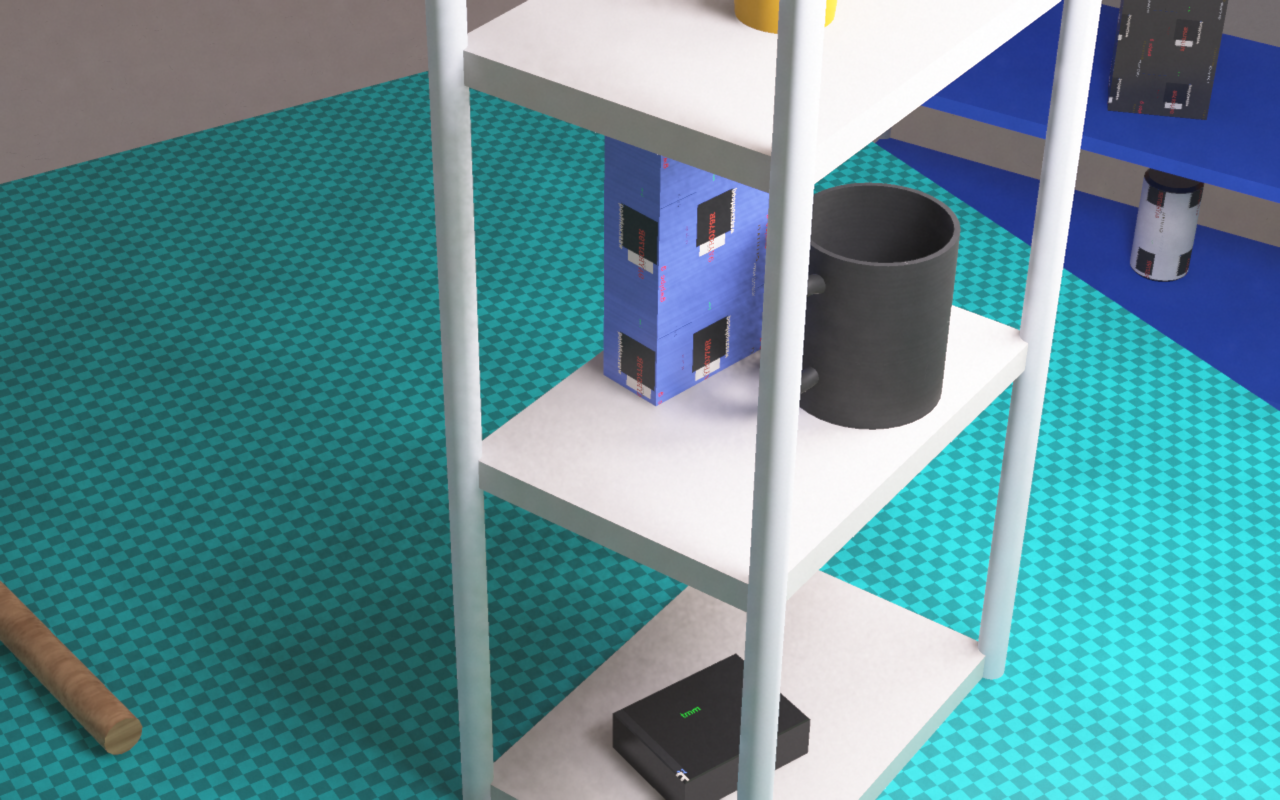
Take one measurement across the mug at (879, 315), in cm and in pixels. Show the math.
Physical size ≈ 12.8 cm
Edges: (872, 429), (888, 184)
Size in pixels = sqrt((888 - 872)^2 + (429 - 184)^2) = 246 px
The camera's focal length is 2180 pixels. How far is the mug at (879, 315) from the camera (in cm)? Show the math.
Distance = focal length * physical size / size in pixels = 2180 * 12.8 / 246 = 113.4 cm
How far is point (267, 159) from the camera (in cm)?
186.2
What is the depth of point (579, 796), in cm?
122.7
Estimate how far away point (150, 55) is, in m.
3.50
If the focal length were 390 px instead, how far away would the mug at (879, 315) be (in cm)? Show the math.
Distance = focal length * physical size / size in pixels = 390 * 12.8 / 246 = 20.3 cm
